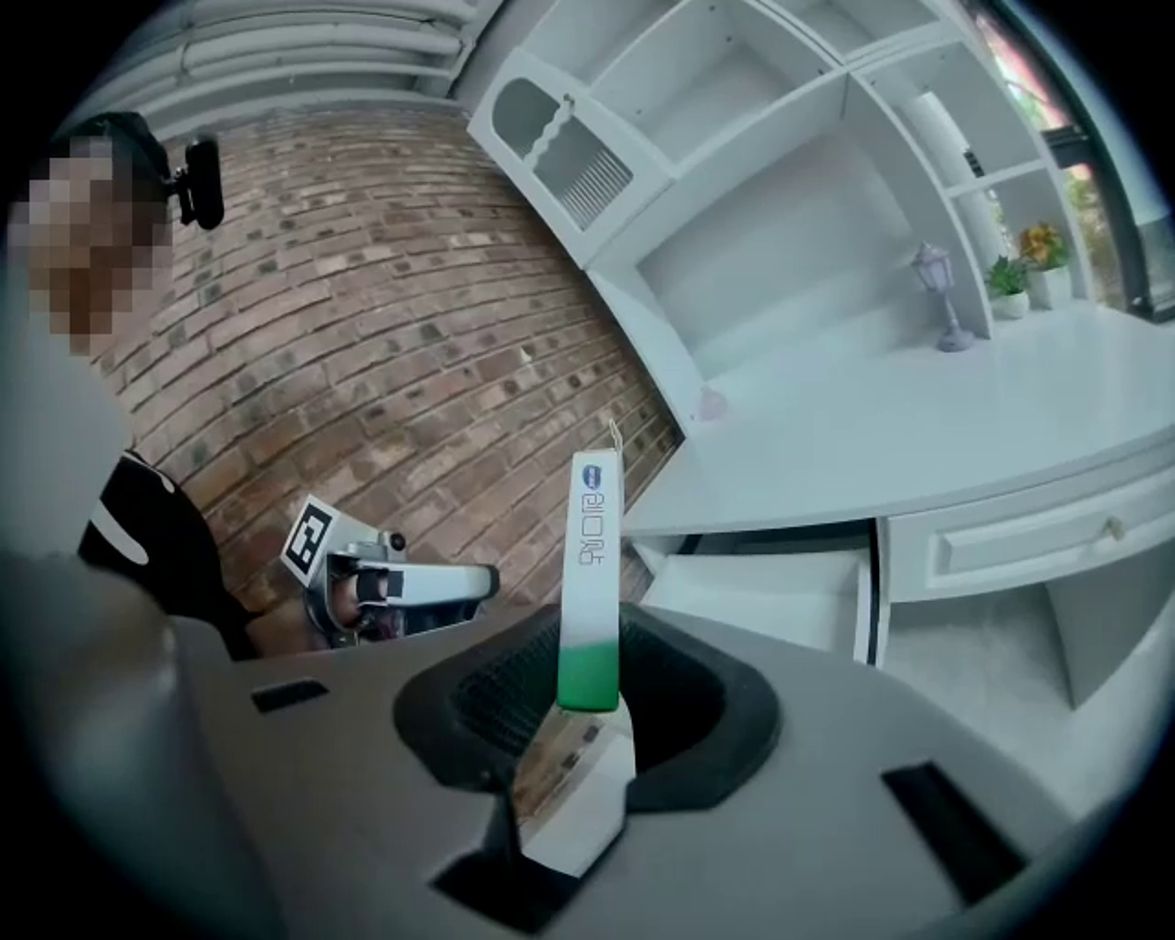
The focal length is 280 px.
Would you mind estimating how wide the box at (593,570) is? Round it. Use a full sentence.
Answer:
To grasp the box at (593,570), the gripper must open about 2 cm.
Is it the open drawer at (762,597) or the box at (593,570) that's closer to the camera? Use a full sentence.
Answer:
Comparing the open drawer at (762,597) and the box at (593,570), the smaller distance from the camera belongs to the box.
